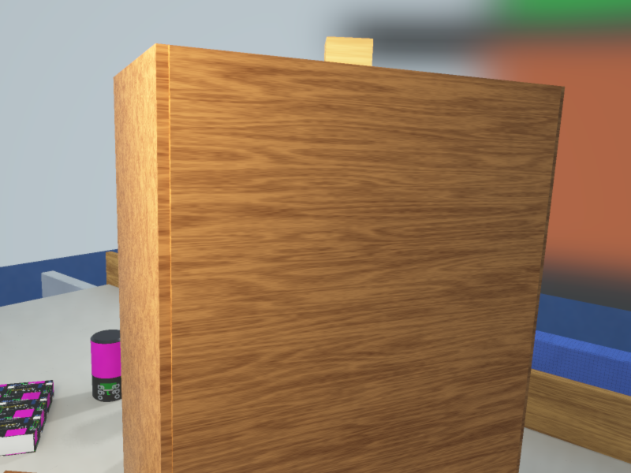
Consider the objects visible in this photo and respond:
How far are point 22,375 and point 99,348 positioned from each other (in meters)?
0.248

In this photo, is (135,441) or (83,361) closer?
(135,441)

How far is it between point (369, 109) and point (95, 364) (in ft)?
2.647

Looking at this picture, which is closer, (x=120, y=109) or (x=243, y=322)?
(x=243, y=322)

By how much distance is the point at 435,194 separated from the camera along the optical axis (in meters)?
0.475

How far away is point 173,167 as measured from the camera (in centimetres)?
37.5

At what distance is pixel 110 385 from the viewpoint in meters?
1.016

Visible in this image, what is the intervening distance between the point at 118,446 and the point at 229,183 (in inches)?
26.37

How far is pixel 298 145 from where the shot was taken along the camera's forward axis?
16.21 inches

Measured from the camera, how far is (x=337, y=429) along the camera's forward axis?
47.6cm

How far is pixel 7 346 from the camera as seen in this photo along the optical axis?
4.134 ft

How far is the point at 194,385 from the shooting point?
411 mm

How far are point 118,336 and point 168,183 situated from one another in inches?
28.93

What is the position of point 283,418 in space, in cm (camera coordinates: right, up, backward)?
(-2.6, -15.0, -45.0)

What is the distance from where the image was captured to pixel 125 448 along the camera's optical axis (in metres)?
0.668

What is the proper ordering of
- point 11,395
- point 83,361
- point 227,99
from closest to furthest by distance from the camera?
point 227,99, point 11,395, point 83,361

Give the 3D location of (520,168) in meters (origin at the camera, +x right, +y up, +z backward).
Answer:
(0.192, 0.064, -0.511)
